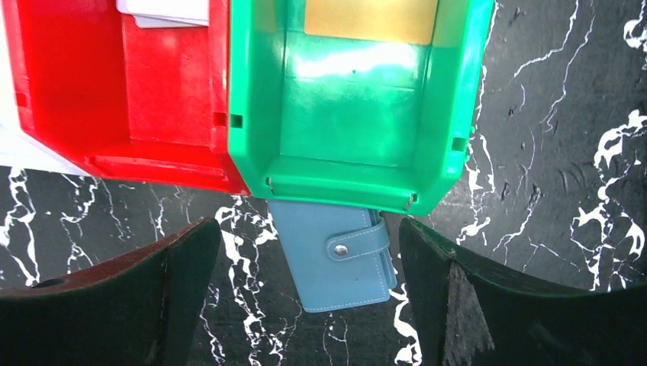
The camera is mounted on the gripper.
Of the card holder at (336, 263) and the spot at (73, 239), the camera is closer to the card holder at (336, 263).
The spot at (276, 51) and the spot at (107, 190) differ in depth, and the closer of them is the spot at (276, 51).
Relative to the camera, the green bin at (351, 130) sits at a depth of 23.9 centimeters.
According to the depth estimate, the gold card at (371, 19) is 21.9 centimeters from the camera.
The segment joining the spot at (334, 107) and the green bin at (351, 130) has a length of 2.0 centimeters.
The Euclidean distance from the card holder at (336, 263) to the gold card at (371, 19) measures 17.4 centimeters.
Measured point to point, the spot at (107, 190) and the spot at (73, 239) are 6.4 centimeters apart.
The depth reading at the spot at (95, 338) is 6.8 centimeters.
